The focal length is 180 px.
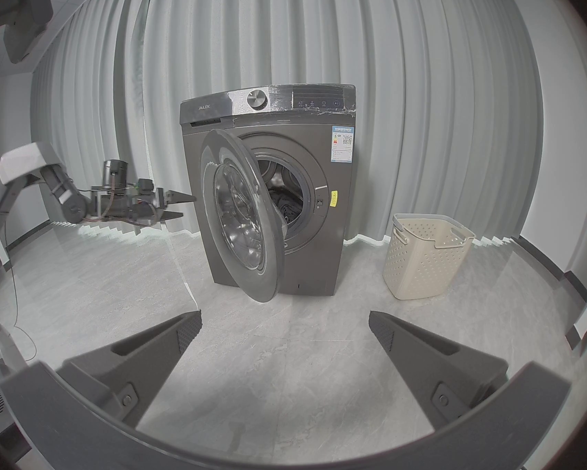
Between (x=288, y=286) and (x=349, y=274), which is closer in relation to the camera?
(x=288, y=286)

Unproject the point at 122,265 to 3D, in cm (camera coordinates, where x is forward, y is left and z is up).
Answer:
(93.4, 118.8, -23.2)

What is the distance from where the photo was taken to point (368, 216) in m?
1.229

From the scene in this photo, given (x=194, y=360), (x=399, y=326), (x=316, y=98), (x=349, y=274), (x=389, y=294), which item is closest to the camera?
(x=399, y=326)

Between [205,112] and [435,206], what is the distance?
1.480m

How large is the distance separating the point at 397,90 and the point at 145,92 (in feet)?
5.432

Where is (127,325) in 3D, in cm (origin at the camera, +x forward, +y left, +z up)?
(57.4, 74.8, -43.4)

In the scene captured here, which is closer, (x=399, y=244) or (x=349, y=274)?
(x=399, y=244)

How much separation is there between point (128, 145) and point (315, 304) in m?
1.677

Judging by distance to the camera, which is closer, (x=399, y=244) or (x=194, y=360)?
(x=194, y=360)

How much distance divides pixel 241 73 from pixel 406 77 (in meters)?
0.994

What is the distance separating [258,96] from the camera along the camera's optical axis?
0.436 m

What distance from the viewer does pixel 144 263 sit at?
97.9cm

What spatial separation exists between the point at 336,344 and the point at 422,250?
1.622 ft

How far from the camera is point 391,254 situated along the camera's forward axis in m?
0.832

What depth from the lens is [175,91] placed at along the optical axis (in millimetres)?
820

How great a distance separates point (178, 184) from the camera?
1.146m

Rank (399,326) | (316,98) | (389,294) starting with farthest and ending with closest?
1. (389,294)
2. (316,98)
3. (399,326)

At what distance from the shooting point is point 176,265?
3.278ft

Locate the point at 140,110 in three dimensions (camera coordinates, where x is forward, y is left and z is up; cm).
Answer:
(82.9, 108.5, 87.9)

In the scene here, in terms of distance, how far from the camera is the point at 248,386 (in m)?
0.473

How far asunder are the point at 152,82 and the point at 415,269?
1.913 meters

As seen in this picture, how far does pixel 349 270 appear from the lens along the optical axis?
1.000m
